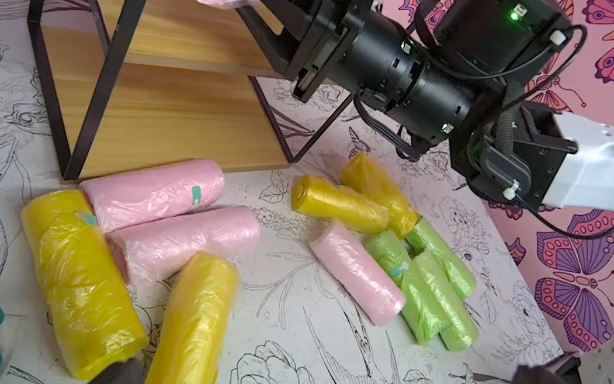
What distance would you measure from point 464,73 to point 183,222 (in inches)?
11.20

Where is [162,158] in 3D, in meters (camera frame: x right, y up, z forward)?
(-0.164, 0.037, 0.461)

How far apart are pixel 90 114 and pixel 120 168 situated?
0.107m

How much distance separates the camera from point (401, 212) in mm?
607

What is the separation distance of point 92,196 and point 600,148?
41.4cm

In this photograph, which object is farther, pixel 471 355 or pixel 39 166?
pixel 471 355

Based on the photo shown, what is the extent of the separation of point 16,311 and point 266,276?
231 mm

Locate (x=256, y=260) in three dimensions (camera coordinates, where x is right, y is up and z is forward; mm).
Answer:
(-59, -74, 477)

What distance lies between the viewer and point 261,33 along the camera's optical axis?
0.923 feet

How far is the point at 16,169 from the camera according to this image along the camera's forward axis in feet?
1.251

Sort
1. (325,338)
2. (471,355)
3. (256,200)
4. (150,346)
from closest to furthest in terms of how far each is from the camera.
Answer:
(150,346)
(325,338)
(256,200)
(471,355)

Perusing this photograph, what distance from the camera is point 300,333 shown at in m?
0.460

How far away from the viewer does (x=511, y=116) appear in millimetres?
275

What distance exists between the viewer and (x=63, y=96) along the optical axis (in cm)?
43.2

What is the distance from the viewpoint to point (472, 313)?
2.163ft

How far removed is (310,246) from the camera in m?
0.524

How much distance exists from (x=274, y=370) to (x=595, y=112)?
0.785m

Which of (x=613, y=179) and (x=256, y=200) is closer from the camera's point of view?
(x=613, y=179)

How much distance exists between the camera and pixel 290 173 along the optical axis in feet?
1.922

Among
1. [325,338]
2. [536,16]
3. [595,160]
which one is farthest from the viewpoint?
[325,338]

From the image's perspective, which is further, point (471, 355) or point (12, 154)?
point (471, 355)

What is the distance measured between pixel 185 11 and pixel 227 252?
22.0 cm

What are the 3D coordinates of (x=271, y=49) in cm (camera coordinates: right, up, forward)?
(-2.5, 9.7, 28.1)
